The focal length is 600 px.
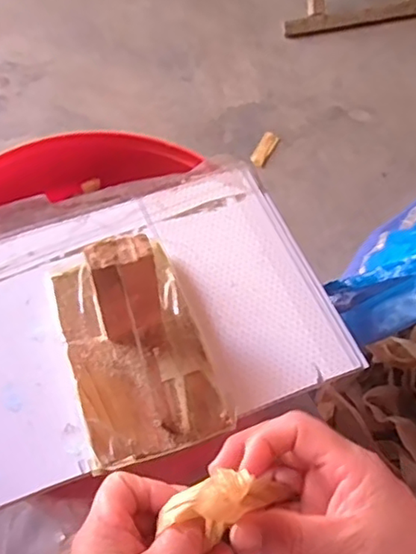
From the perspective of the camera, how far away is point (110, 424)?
353mm

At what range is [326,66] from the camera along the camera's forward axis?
3.588ft

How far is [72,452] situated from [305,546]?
161 millimetres

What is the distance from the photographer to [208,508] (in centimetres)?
24.1

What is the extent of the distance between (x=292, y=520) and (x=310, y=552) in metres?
0.02

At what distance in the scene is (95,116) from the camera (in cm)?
102.6

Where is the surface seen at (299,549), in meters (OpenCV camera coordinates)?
(0.042, 0.125, 0.265)

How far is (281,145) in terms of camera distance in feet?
3.25

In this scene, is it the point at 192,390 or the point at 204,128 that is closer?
the point at 192,390

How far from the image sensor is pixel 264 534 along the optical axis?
0.883 ft

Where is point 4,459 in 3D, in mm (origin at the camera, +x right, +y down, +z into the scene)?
(-128, 115, 353)

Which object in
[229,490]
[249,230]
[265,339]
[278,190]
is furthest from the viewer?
[278,190]

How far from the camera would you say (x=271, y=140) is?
3.231 feet

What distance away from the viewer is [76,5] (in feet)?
3.80

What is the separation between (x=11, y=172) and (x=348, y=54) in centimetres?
80.2

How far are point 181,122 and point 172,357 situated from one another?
703 millimetres

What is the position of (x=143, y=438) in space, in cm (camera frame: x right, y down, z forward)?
(-3.9, 9.8, 35.0)

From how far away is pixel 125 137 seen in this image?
1.671 feet

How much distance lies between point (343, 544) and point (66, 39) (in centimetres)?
105.3

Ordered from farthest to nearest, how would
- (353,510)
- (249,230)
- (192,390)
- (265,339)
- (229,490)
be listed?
(249,230), (265,339), (192,390), (353,510), (229,490)

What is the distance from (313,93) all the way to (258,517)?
2.970 feet

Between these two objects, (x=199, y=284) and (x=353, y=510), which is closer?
(x=353, y=510)
